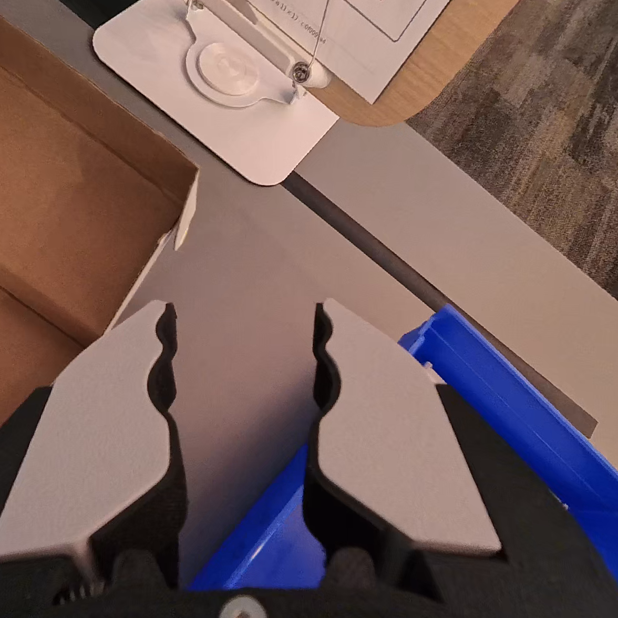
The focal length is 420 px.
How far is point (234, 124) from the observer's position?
1.369ft

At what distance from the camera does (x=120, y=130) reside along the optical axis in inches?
8.67

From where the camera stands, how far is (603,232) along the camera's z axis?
1.811 m

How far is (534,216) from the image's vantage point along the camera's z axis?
5.552ft

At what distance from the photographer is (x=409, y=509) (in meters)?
0.069

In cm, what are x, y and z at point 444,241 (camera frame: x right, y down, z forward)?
(13.9, -7.1, 48.1)

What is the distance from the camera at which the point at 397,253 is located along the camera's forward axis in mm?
451

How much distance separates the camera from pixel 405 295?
438 mm

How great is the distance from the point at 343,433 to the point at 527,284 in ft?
1.593

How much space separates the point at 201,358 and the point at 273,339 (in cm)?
6.6

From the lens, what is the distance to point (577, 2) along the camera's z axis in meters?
2.329

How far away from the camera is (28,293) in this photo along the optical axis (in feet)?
0.878

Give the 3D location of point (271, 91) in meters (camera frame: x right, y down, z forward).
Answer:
(-0.043, -0.222, 0.443)

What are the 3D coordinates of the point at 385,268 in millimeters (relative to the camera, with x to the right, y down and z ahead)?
(72, -39, 440)
